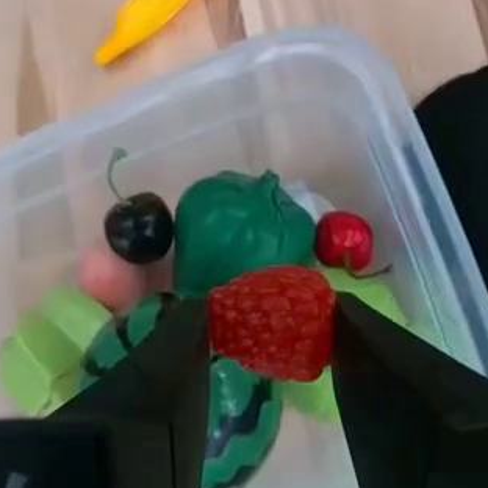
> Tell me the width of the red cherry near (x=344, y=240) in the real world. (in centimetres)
about 1.7 centimetres
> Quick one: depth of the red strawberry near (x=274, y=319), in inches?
about 3.8 inches
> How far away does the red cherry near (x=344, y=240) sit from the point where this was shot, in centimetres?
about 15.4 centimetres
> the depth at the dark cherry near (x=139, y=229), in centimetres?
about 16.4 centimetres
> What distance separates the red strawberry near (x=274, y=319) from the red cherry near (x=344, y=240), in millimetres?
about 64 millimetres
